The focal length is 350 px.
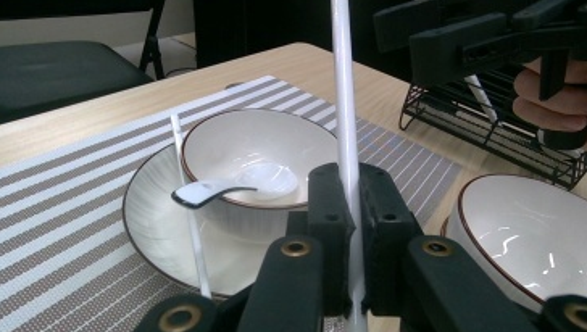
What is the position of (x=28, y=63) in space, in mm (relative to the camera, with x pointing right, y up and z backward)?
(-665, 257, -916)

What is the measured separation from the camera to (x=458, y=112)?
470mm

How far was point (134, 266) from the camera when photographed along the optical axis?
0.242 m

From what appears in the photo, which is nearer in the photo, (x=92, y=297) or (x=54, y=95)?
(x=92, y=297)

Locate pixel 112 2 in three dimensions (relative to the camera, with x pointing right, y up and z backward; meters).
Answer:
(-0.394, 0.357, -0.786)

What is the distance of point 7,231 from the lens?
252 mm

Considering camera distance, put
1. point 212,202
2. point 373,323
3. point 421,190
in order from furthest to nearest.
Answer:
point 421,190 → point 373,323 → point 212,202

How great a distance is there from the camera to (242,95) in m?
0.463

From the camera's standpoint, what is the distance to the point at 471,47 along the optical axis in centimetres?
14.7

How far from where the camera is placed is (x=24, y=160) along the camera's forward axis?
1.019 feet

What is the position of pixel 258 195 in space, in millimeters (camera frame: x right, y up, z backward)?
(-23, -20, -241)

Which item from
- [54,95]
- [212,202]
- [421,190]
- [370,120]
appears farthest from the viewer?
[54,95]

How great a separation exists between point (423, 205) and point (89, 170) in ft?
1.004

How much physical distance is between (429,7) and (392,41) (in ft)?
0.093

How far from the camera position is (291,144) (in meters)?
0.290

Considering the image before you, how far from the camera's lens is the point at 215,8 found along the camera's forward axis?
1.393m

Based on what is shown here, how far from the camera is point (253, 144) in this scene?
0.289m

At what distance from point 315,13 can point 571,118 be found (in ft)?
3.969

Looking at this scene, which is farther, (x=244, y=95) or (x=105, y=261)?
(x=244, y=95)

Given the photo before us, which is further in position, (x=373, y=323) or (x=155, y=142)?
(x=155, y=142)

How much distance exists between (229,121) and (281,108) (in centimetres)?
18.0

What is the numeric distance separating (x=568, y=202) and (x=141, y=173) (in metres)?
0.305

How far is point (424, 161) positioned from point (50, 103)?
31.54 inches
